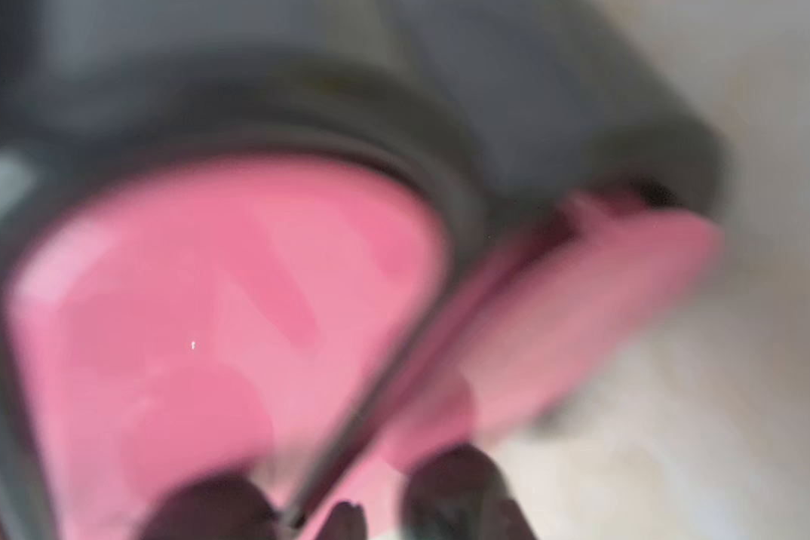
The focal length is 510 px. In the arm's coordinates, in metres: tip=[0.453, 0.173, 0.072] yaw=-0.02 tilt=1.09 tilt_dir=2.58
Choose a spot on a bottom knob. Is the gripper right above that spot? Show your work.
Bottom knob: pixel (446, 514)
Where the gripper would land: (620, 443)
Gap right in the picture ~ -0.011 m
Gap up in the picture ~ -0.009 m
Picture right, in the arm's axes = (cos(yaw), sin(yaw)) = (cos(-0.02), sin(-0.02)) = (1.000, -0.020)
Picture up, in the arm's axes = (-sin(yaw), cos(yaw)) = (0.020, 1.000)
Move = gap right * picture right + gap up * picture up = -0.011 * (1.000, -0.020) + (-0.009) * (0.020, 1.000) = (-0.011, -0.009) m
Goal = tip + move = (0.453, 0.173) + (-0.011, -0.009) = (0.442, 0.164) m
Distance to move = sqrt((-0.011)**2 + (-0.009)**2) = 0.014 m
Lined up (within 0.02 m)? 0.014 < 0.02, so yes
